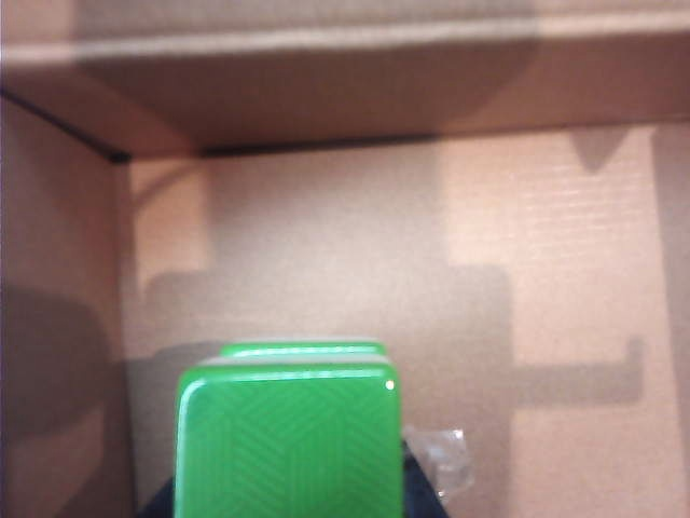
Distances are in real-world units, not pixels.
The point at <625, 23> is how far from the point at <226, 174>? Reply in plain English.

Somewhere around 10.2 cm.

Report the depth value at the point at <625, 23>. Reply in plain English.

Its depth is about 9.4 cm.

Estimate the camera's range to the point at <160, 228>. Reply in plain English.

Close to 13.9 cm.

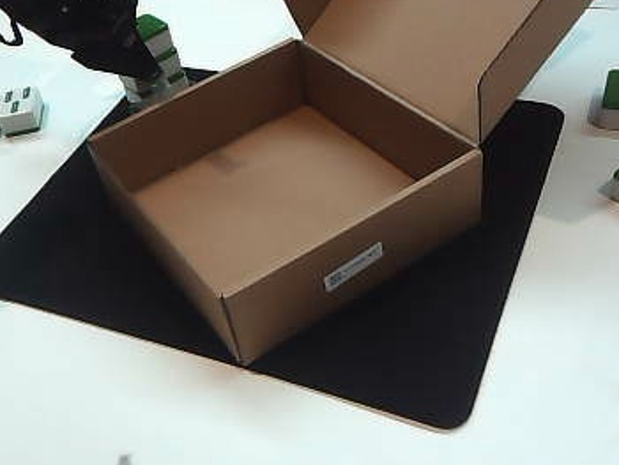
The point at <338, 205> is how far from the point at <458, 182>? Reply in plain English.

Somewhere around 9.8 cm.

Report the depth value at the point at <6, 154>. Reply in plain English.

Its depth is about 67.3 cm.

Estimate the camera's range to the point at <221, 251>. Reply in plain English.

Close to 54.6 cm.

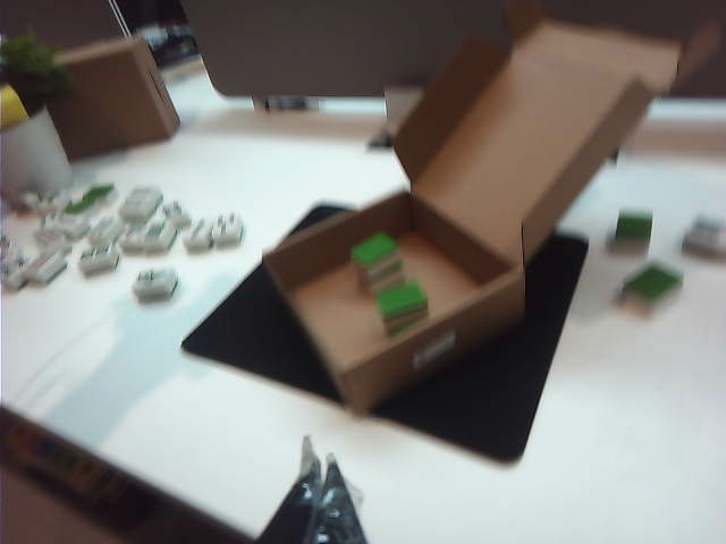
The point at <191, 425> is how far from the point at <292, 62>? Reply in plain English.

Somewhere around 70.9 cm.

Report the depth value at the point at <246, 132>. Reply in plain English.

Its depth is about 99.4 cm.

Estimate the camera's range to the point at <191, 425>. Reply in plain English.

Close to 47.3 cm.

